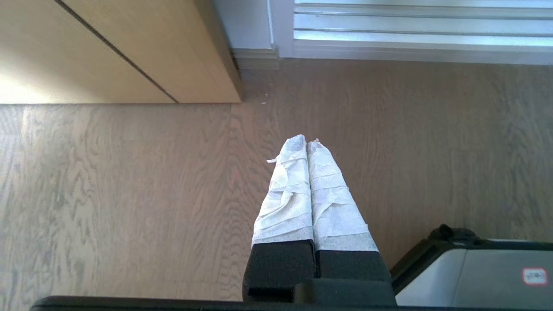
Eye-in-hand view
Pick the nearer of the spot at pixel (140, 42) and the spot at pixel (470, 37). The spot at pixel (140, 42)
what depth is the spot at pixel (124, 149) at About 67 cm
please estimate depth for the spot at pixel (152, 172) About 66 cm
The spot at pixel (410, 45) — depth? About 65 cm
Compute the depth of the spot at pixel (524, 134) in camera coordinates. About 68 cm
